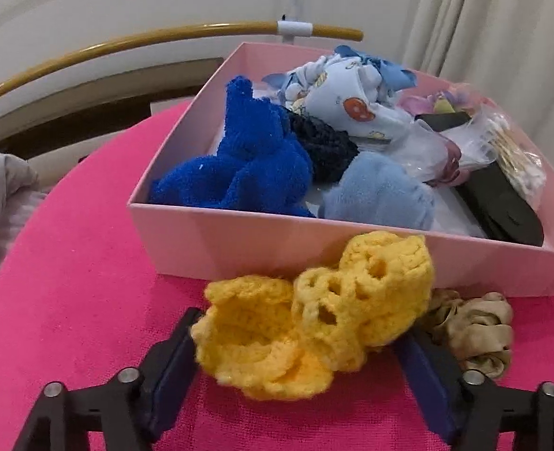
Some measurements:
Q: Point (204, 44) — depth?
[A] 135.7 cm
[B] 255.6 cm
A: [A] 135.7 cm
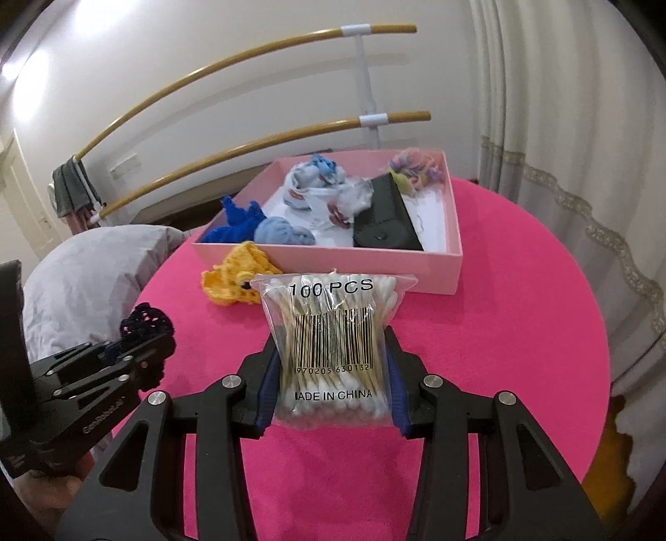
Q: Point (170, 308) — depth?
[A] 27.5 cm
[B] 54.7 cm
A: [A] 27.5 cm
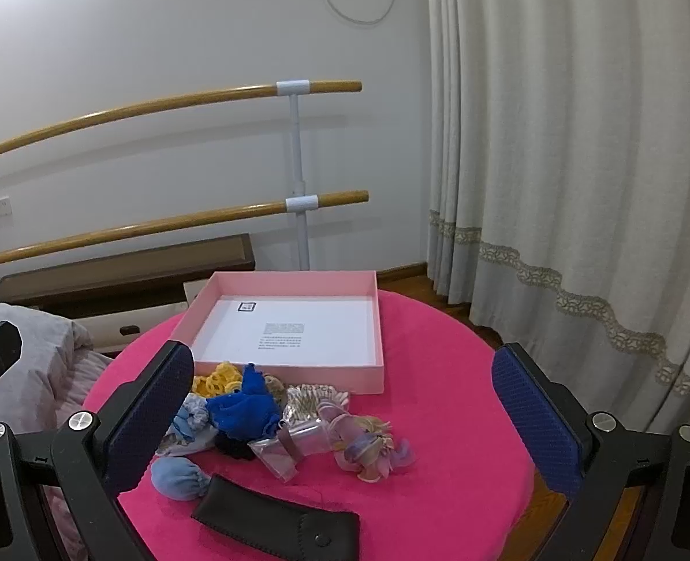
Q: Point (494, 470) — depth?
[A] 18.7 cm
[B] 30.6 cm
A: [B] 30.6 cm
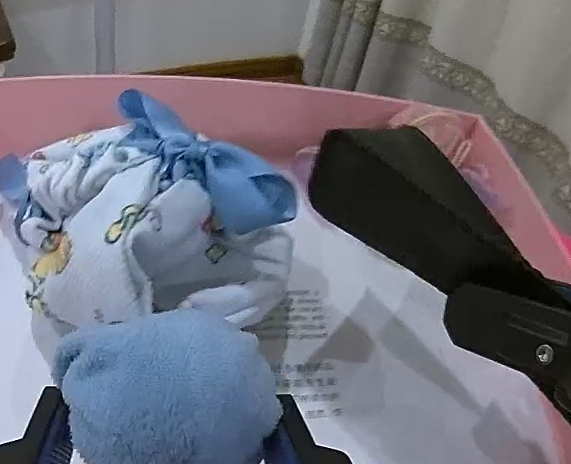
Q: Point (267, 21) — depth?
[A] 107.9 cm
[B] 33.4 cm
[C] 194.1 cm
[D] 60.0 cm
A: [C] 194.1 cm
